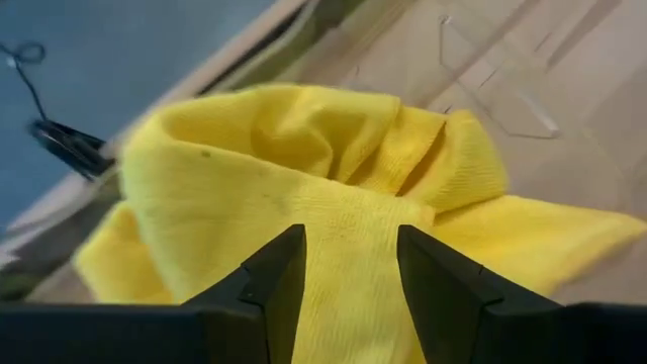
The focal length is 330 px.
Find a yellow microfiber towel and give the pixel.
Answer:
(303, 172)

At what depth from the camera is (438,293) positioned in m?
0.076

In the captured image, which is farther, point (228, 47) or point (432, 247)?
point (228, 47)

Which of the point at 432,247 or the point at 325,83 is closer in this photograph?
the point at 432,247

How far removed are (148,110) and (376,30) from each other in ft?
0.605

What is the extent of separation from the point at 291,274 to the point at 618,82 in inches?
12.14

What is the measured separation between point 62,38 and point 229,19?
133 mm

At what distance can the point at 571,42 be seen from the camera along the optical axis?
0.254 m

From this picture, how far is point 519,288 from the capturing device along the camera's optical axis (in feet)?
0.212

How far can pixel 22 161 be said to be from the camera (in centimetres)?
23.6

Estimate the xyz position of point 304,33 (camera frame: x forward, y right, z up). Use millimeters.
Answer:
(248, -16, 115)

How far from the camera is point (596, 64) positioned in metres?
0.252

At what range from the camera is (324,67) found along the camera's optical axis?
9.75 inches

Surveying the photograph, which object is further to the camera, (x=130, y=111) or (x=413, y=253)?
(x=130, y=111)

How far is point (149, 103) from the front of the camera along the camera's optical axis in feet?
0.805

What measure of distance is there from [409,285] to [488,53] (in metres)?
0.230

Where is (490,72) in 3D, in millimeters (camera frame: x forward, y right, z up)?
(250, 127, 87)

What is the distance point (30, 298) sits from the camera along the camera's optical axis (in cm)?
22.2
